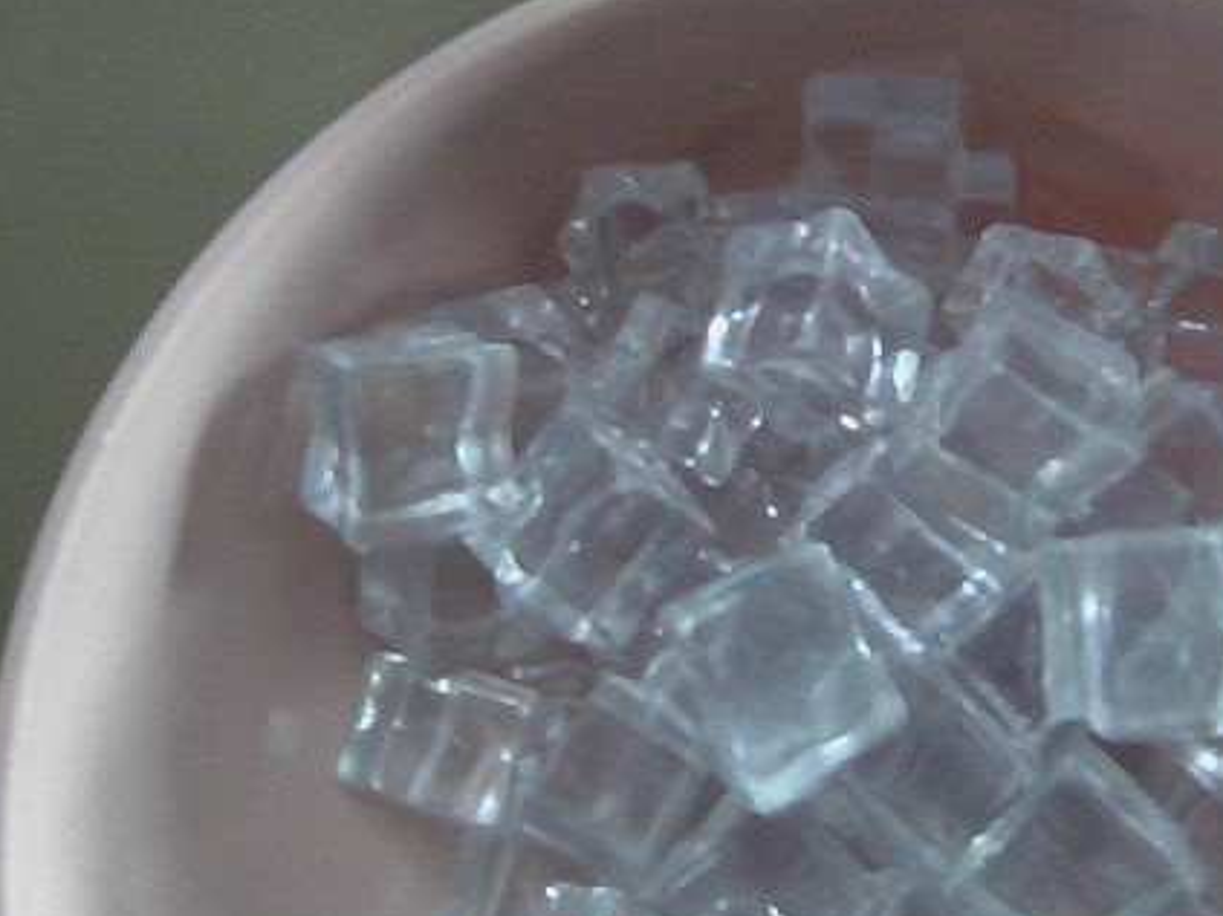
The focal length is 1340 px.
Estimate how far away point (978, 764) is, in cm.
17.1
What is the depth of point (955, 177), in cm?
18.6
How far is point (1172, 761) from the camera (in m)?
0.182
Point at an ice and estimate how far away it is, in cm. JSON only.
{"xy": [1152, 614], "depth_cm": 15.3}
